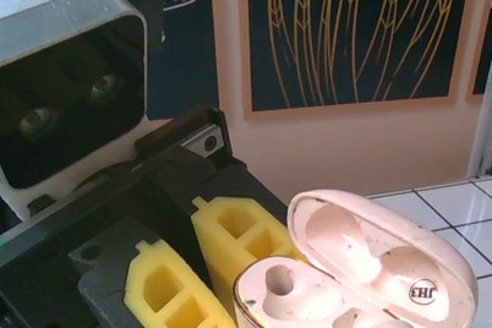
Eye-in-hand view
(1) If the left and right halves of the photo were swapped, would the lid located at (x=394, y=261) end up in the left half?
Solution: yes
(2) To drag the charging case located at (x=372, y=269) toward the middle of the image, which side of it do you hold, right or left?
Solution: left
